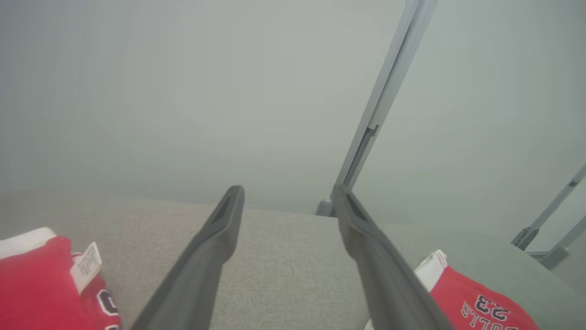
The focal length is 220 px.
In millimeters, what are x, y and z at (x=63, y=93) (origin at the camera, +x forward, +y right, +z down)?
(444, -482, -172)

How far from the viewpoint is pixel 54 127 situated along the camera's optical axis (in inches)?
18.56

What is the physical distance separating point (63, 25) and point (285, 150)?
1.682ft

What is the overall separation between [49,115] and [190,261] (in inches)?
25.71

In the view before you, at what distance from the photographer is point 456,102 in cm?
62.8

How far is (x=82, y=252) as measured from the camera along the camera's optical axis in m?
0.232

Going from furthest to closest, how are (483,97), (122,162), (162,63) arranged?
(483,97)
(122,162)
(162,63)

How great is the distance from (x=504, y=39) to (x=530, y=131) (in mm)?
354

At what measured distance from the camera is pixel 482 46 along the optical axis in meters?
0.560

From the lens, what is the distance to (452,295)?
0.290 m

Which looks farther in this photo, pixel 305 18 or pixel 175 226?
pixel 305 18

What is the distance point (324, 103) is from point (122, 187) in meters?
0.563

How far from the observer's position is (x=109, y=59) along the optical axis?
17.03 inches

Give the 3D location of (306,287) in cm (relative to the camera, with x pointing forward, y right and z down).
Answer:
(26.4, 1.5, 13.3)

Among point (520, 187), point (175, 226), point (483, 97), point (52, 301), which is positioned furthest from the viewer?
point (520, 187)

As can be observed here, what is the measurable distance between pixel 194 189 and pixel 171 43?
1.151ft

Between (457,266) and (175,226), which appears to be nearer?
(175,226)

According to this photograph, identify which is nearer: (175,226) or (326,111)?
(175,226)

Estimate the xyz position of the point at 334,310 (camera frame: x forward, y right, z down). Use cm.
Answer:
(24.7, 4.5, 15.0)

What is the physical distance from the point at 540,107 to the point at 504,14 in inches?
13.77

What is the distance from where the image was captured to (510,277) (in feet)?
1.312

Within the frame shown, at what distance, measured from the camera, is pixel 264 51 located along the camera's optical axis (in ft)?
1.580

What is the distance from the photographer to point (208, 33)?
44.6 cm
